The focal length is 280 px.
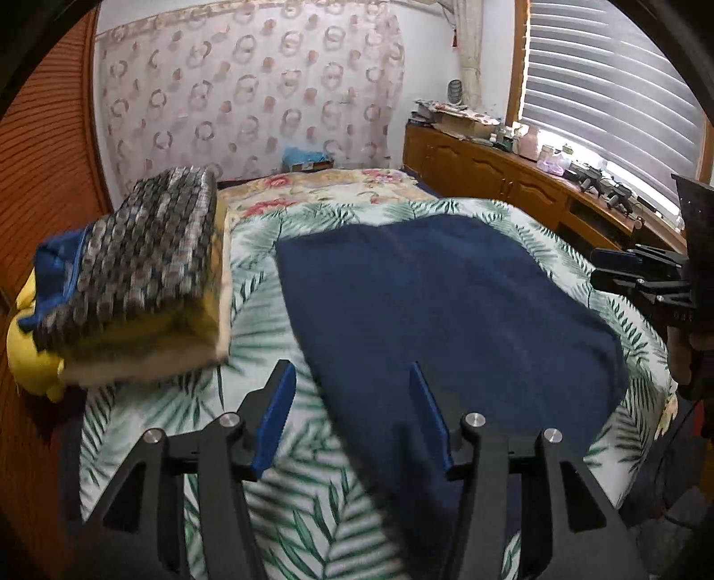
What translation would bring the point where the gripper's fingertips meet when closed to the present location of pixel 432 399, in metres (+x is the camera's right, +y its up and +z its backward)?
(0.028, -0.002, 0.041)

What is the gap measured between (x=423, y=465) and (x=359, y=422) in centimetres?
4.9

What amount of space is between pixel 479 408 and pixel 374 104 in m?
2.22

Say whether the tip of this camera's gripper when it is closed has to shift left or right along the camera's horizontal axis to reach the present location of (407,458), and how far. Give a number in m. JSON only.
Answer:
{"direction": "right", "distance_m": 0.032}

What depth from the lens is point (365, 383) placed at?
183 mm

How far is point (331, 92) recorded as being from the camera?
1.59 meters

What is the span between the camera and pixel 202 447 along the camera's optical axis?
6.0 cm

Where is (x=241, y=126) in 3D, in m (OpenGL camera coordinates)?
(-0.788, 1.187, -1.527)

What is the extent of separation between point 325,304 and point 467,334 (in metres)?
0.12

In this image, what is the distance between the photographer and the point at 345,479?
133 millimetres

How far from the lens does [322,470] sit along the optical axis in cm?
13.6

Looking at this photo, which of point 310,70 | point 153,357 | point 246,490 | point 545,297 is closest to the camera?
point 246,490

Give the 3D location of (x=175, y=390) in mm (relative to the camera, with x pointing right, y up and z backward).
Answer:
(-132, -69, -162)

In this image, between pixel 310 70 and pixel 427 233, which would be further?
pixel 310 70

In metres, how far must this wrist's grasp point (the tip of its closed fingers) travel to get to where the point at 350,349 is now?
0.07

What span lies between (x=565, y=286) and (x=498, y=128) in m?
1.79

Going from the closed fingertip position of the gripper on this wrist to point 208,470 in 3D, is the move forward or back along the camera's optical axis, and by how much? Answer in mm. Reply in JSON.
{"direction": "back", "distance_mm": 78}

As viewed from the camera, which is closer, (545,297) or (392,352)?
(392,352)

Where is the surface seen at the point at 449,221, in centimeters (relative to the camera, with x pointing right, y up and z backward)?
(13.3, 10.5, -36.1)

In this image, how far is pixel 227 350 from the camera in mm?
192

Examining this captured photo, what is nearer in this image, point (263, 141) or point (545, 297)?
point (545, 297)

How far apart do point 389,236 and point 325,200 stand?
0.87 metres

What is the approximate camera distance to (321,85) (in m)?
1.54

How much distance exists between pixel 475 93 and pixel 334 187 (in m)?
1.50

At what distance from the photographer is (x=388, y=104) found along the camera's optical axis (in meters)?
1.77

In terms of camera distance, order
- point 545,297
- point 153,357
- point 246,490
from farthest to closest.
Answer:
point 545,297, point 153,357, point 246,490

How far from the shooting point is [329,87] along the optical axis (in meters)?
1.57
